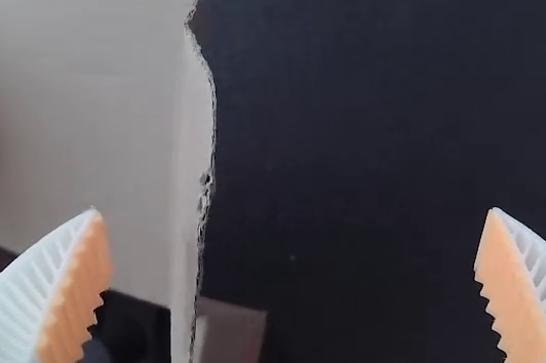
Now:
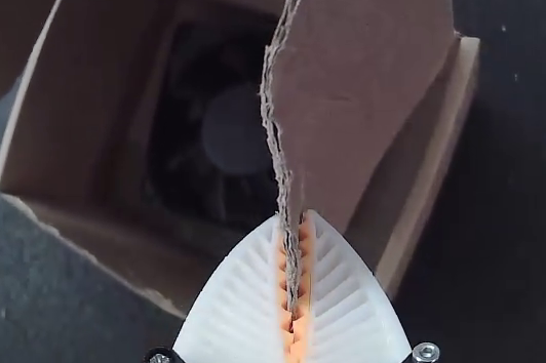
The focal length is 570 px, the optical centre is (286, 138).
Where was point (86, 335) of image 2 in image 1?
out of view
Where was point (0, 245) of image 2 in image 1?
out of view
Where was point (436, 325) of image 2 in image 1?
out of view
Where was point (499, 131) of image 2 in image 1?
[297, 349]
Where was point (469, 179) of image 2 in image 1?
out of view
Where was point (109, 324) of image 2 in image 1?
out of view
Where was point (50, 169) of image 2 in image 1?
out of view
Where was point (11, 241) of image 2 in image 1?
out of view
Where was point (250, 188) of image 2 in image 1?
out of view
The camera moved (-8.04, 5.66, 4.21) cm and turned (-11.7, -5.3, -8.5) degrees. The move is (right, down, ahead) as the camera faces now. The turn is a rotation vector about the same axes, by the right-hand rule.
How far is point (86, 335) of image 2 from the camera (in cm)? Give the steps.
Same point in image 1: out of view, so can't triangulate
Depth by eye ≈ 29.9 cm
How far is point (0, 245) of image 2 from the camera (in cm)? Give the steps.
Same point in image 1: out of view, so can't triangulate
Depth by eye ≈ 32.7 cm
